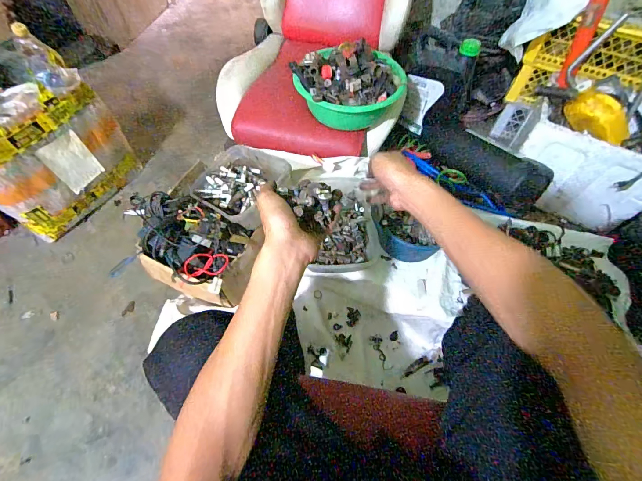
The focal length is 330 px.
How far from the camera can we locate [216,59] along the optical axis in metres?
1.42

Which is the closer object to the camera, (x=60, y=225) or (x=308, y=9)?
(x=60, y=225)

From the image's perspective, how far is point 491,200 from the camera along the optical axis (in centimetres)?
83.8

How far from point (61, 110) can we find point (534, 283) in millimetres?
962

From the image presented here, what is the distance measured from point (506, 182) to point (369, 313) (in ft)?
1.50

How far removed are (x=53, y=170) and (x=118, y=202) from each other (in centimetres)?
19.9

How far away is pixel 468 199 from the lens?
86.6cm

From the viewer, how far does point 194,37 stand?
1.44 meters

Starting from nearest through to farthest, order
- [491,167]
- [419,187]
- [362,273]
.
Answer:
1. [419,187]
2. [362,273]
3. [491,167]

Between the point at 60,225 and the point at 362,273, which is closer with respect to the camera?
the point at 362,273

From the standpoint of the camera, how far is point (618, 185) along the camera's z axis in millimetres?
813

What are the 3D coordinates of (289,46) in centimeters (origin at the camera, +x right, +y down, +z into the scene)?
(-10.6, -65.2, 112.4)

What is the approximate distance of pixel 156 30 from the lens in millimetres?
1407

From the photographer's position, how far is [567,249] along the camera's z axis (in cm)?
78.1

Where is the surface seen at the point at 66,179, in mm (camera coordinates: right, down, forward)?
(-633, -152, 833)

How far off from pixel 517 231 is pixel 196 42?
4.749ft

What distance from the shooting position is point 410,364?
781 mm

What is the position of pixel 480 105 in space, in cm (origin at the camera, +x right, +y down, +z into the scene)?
(53.2, -45.3, 111.7)

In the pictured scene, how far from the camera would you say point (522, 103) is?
3.365ft

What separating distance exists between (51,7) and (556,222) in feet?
5.80

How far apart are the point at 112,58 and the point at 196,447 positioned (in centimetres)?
152.9

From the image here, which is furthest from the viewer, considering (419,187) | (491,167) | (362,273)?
(491,167)

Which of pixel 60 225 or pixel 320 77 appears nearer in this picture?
pixel 320 77
